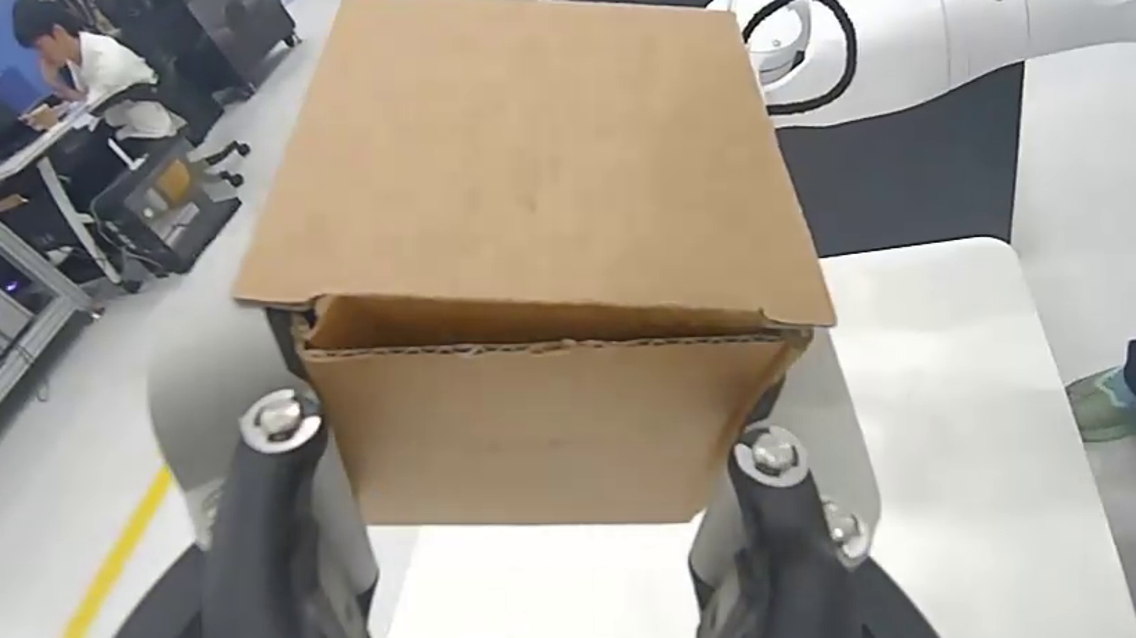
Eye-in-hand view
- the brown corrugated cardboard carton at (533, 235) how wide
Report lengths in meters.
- 0.081 meters.
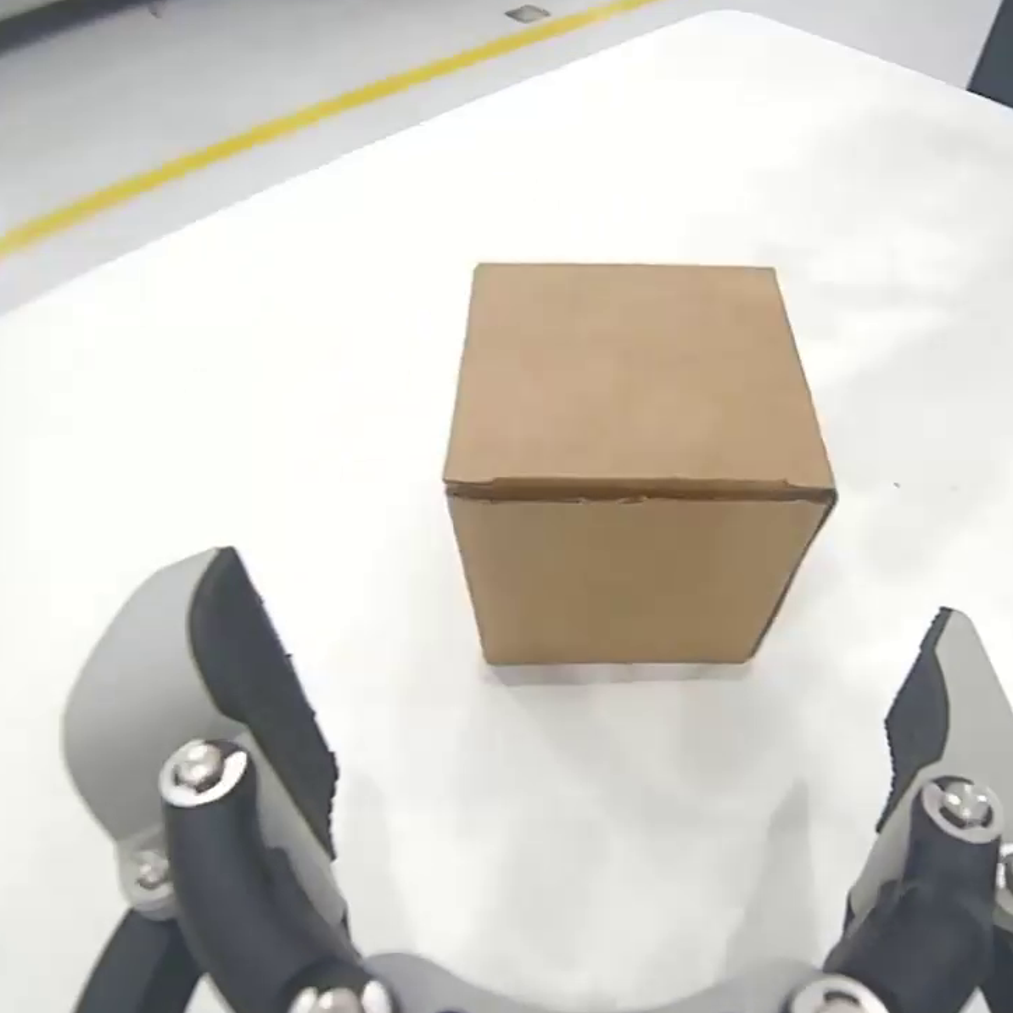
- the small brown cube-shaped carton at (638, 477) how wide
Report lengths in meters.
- 0.080 meters.
